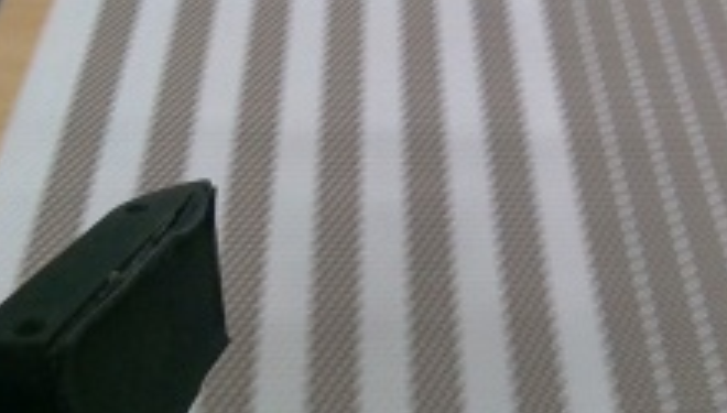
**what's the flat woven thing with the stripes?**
it looks like a woven mat with white and grey-brown stripes.

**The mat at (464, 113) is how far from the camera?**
It's 19.9cm away.

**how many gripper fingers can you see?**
there's just one in view.

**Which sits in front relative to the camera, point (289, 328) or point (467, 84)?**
Closer: point (289, 328)

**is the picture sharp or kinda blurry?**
it's a bit soft and blurry, with little fine detail.

